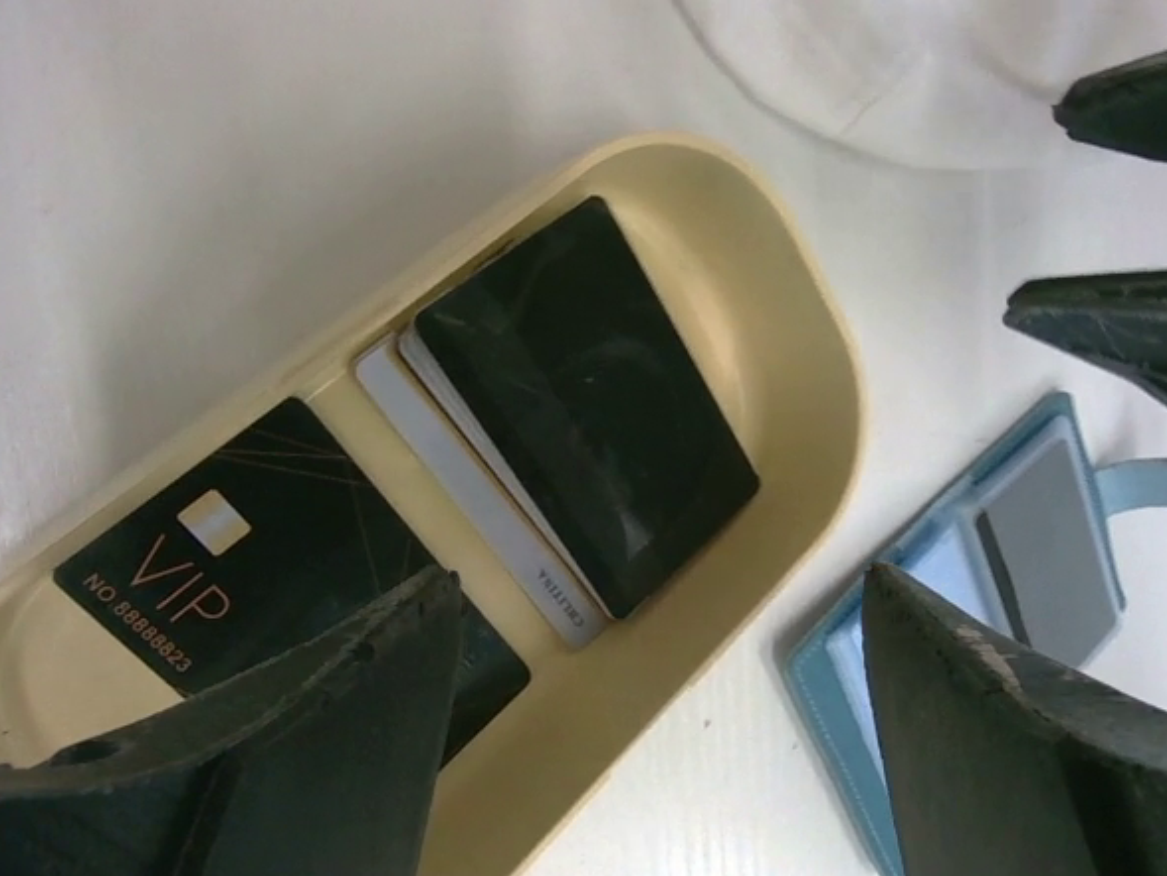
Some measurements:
**Which way across the photo must the black VIP card located at x=262, y=575 be dragged so that it reaches the tan tray located at x=807, y=337? Answer right or left. Format: JSON**
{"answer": "right"}

**In the frame, which way do you look from the black VIP card located at x=262, y=575 to find the glossy black card located at x=589, y=397: down or up? Format: JSON**
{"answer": "up"}

**To bring the glossy black card located at x=589, y=397 to the black VIP card located at x=262, y=575, is the motion to the right or to the left in the image? Format: JSON**
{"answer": "left"}

**Pretend the robot grabs the tan tray located at x=807, y=337 and brings it to the pale card located at x=470, y=496. Does the gripper carry it left or right in the frame? Format: JSON**
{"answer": "left"}

**If the pale card located at x=470, y=496 were slid to the tan tray located at x=807, y=337, which way would it move in the image, down or up? Format: JSON**
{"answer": "up"}

